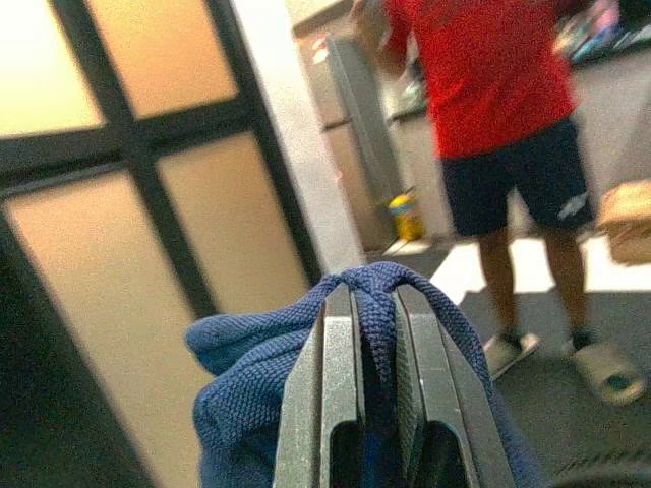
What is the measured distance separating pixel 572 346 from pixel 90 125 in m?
1.238

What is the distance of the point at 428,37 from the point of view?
0.926 metres

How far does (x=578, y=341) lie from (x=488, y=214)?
40.7cm

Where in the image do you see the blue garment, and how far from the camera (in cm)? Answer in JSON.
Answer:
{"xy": [253, 395], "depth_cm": 9.4}

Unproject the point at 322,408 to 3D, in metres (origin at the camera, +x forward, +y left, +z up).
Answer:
(0.070, 0.001, -0.029)

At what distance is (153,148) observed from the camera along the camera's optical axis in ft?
2.823

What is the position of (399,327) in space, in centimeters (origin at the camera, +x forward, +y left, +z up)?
(8.8, -1.6, -1.9)

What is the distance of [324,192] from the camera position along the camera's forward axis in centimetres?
114.3

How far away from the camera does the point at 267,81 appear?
1.037 m

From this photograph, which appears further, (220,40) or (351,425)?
(220,40)

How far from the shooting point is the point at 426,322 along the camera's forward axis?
0.086 metres

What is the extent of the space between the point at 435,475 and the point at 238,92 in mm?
1035

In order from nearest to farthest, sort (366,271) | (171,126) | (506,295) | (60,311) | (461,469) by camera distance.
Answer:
(461,469) < (366,271) < (60,311) < (171,126) < (506,295)

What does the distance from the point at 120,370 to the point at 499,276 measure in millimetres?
915

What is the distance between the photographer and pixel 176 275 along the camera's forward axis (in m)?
0.878

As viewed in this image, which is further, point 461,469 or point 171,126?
point 171,126

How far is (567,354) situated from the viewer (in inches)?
43.03

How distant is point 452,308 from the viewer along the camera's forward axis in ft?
0.360
